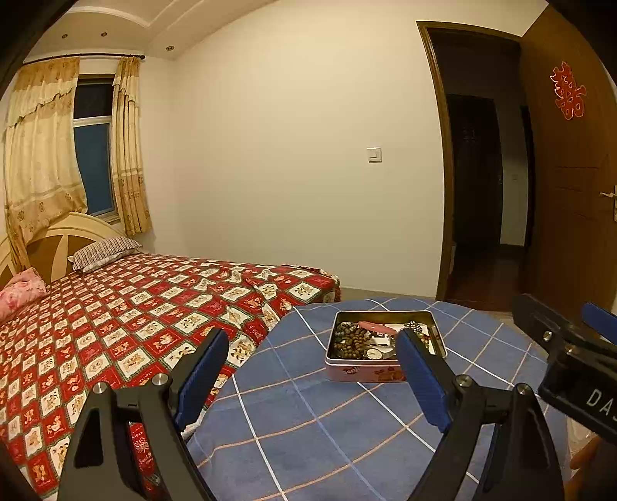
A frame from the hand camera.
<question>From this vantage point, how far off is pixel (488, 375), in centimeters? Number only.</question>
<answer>28.7</answer>
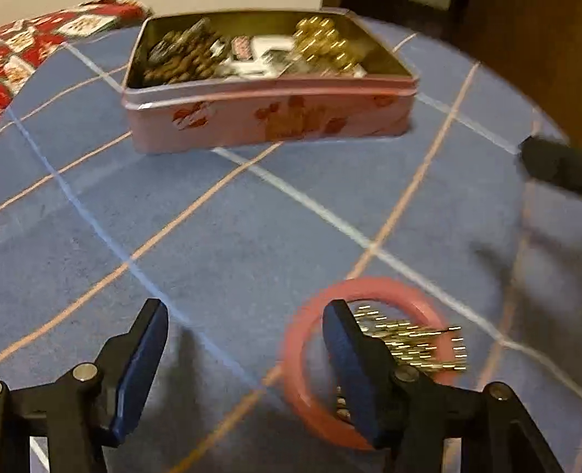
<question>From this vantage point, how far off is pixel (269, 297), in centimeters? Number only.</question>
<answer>15.5</answer>
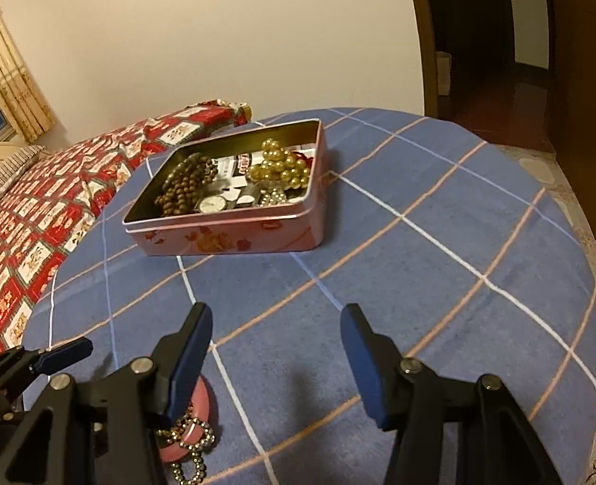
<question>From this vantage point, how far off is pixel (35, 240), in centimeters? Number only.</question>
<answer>38.3</answer>
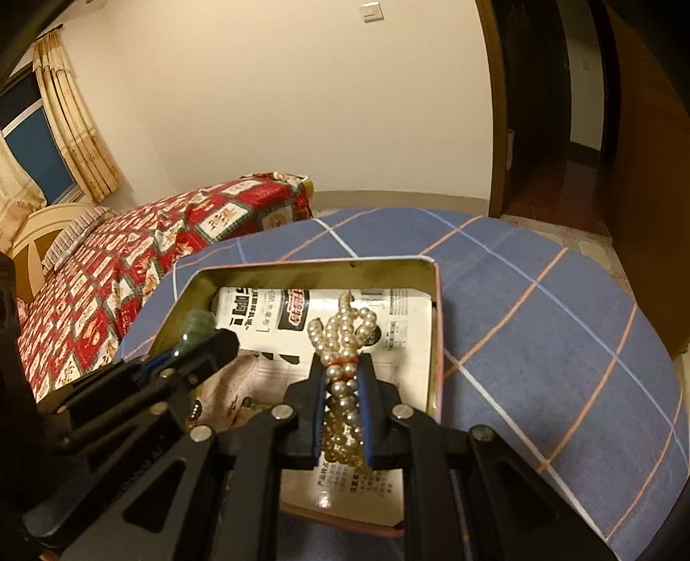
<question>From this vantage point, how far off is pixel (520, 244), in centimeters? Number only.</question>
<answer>18.9</answer>
